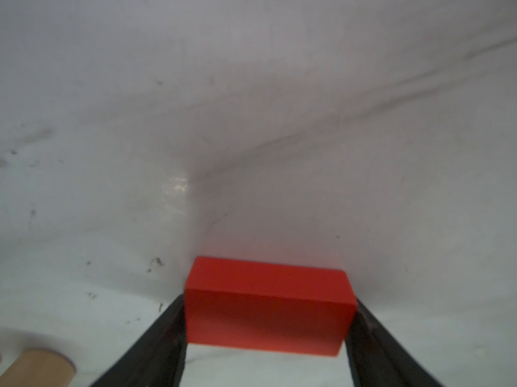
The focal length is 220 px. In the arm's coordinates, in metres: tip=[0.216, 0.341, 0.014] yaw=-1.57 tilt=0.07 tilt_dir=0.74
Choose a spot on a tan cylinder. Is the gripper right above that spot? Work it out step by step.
Tan cylinder: pixel (40, 368)
Going straight down, the gripper lands at: (262, 307)
Gap right in the image: about -0.111 m
Gap up in the image: about -0.040 m
Image right, in the arm's axes = (cos(yaw), sin(yaw)) = (cos(-1.57), sin(-1.57)) = (0.001, -1.000)
Image up, in the arm's axes = (-sin(yaw), cos(yaw)) = (1.000, 0.001)
Move = gap right * image right + gap up * image up = -0.111 * (0.001, -1.000) + (-0.040) * (1.000, 0.001) = (-0.040, 0.111) m
New position = tip + move = (0.216, 0.341) + (-0.040, 0.111) = (0.176, 0.452) m
Distance to move = sqrt((-0.040)^2 + 0.111^2) = 0.118 m
Lined up (within 0.02 m)? 0.118 >= 0.02, so no
